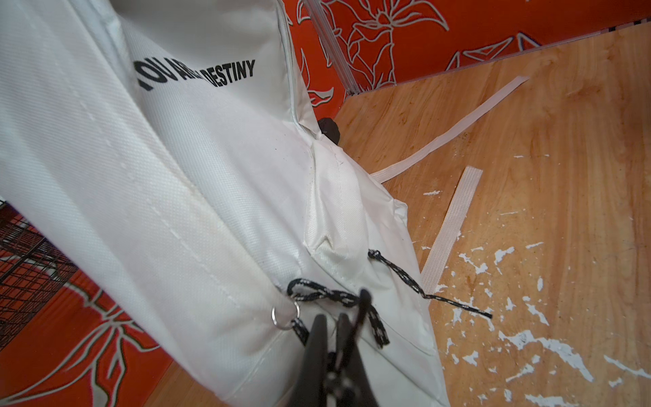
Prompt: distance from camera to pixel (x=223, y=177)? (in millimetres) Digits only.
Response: 138

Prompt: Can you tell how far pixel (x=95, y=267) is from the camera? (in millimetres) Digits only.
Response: 85

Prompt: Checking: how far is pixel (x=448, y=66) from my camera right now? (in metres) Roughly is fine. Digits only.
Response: 0.68

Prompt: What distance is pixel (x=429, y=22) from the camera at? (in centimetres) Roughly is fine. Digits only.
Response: 62

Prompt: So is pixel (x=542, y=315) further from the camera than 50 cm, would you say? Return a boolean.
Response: False

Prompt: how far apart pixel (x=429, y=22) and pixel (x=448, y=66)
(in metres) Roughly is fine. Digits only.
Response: 0.13

